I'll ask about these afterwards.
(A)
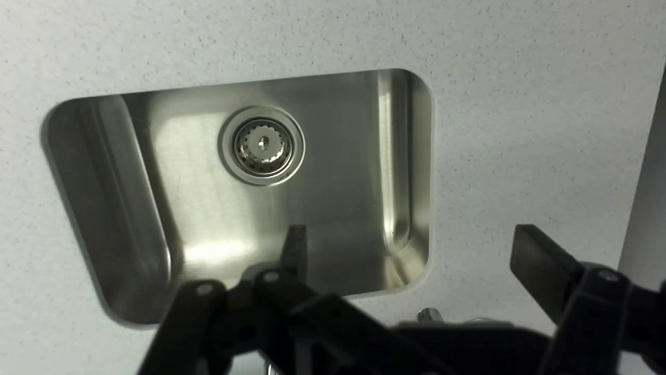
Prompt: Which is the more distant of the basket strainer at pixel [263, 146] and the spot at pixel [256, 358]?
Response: the basket strainer at pixel [263, 146]

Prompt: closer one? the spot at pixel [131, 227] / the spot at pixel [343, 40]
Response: the spot at pixel [343, 40]

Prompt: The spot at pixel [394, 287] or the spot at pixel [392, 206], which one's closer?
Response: the spot at pixel [394, 287]

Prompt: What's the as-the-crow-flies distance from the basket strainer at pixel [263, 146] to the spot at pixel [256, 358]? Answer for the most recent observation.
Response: about 11.2 inches

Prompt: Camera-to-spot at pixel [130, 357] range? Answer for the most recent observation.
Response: about 18.0 inches

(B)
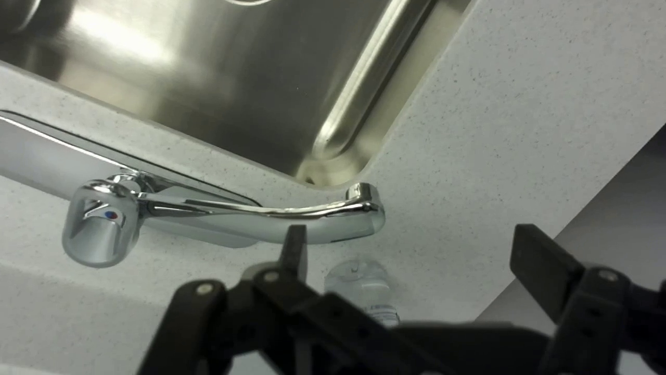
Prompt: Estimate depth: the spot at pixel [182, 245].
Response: about 15.8 inches

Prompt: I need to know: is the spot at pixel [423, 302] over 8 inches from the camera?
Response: yes

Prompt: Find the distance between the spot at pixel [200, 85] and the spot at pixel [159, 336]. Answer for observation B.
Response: about 16.4 inches

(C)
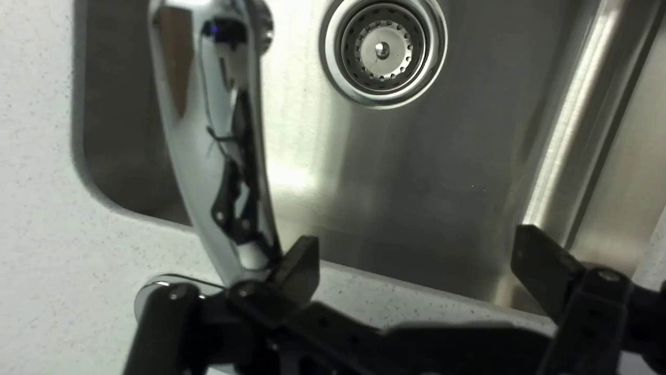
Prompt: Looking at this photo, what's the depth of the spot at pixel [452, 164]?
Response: about 14.9 inches

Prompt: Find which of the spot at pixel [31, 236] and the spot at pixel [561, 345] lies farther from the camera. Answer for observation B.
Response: the spot at pixel [31, 236]

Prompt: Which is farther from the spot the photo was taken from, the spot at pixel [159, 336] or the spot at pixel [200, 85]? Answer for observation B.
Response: the spot at pixel [200, 85]

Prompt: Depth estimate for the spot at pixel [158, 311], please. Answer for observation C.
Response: about 3.9 inches

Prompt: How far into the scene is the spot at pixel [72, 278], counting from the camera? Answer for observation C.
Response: about 11.4 inches

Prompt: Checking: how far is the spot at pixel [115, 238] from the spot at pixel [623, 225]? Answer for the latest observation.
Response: about 14.5 inches

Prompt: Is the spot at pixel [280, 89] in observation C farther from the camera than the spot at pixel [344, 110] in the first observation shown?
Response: no

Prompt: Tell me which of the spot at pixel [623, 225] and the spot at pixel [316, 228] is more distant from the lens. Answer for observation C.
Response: the spot at pixel [316, 228]

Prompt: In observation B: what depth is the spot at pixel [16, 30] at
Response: about 14.8 inches

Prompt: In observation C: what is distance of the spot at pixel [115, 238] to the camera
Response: about 10.9 inches

